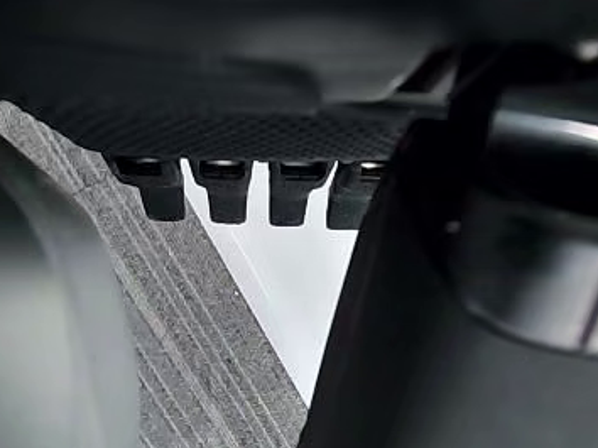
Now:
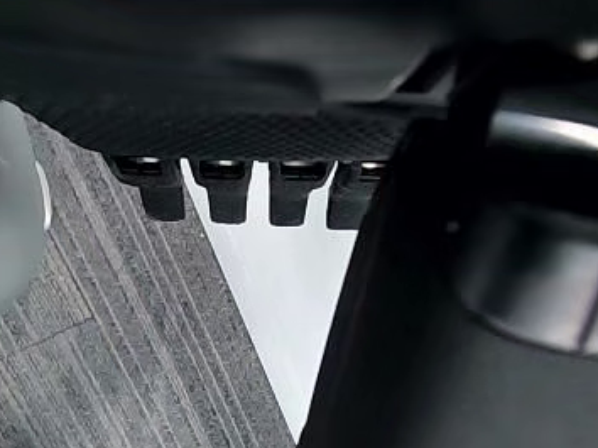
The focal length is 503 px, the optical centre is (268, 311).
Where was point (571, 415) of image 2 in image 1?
on the gripper
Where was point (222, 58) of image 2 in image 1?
on the gripper
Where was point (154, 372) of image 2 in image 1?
[207, 431]
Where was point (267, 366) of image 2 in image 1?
hidden
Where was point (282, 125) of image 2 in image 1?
on the gripper
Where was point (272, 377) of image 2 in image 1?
hidden
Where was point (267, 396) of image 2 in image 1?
hidden
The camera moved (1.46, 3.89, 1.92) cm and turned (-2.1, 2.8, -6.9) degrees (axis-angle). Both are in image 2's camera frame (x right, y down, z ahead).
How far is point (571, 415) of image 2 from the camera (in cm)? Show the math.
Same point in image 1: it moves with the camera, so can't triangulate
Depth by eye ≈ 4.0 cm
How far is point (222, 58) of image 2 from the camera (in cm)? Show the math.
Same point in image 1: it moves with the camera, so can't triangulate
Depth by eye ≈ 5.1 cm
